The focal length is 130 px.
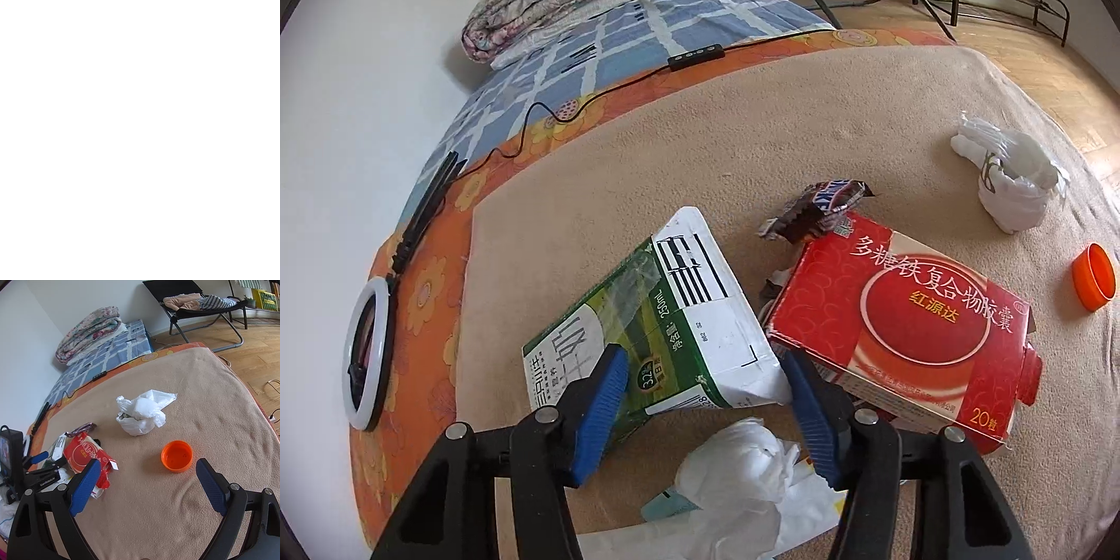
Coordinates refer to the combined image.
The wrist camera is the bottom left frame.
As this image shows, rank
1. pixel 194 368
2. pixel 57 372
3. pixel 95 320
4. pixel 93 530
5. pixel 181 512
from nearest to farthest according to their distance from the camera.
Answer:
pixel 181 512 → pixel 93 530 → pixel 194 368 → pixel 95 320 → pixel 57 372

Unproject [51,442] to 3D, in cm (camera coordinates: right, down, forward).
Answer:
(-31.4, 7.9, 39.1)

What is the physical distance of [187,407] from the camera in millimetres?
241

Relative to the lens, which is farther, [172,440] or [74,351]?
[74,351]

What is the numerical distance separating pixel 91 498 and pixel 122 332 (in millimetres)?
1223

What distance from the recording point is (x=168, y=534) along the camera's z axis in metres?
0.131

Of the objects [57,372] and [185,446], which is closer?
[185,446]

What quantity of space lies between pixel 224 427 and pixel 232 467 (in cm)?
7.1

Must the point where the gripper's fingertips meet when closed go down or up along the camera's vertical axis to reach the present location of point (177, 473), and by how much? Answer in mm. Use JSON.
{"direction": "down", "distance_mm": 41}

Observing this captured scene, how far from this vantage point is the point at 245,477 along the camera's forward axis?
13.1 centimetres

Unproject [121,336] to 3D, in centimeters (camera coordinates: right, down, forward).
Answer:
(-16.5, -68.5, 93.1)

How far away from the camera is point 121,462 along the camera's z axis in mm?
234

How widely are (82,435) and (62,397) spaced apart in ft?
1.810

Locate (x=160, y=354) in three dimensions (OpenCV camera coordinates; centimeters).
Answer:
(7.0, -24.0, 43.6)

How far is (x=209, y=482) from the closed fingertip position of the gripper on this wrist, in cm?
6.4

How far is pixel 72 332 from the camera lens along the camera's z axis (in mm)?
887

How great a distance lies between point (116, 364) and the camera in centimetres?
56.4

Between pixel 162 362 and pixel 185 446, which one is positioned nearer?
pixel 185 446

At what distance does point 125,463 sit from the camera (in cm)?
22.8

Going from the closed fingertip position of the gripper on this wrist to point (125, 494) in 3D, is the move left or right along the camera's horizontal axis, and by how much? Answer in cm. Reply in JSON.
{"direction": "left", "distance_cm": 3.5}

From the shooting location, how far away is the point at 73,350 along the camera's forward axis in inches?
40.51

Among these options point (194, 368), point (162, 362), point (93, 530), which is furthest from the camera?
point (162, 362)

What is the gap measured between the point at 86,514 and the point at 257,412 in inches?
14.94

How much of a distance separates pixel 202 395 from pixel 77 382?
0.684 meters

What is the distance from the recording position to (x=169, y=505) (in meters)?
0.157

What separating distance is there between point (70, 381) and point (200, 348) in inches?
31.71

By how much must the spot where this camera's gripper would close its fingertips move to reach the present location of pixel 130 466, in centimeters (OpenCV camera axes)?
(-2.7, 4.1, 9.3)
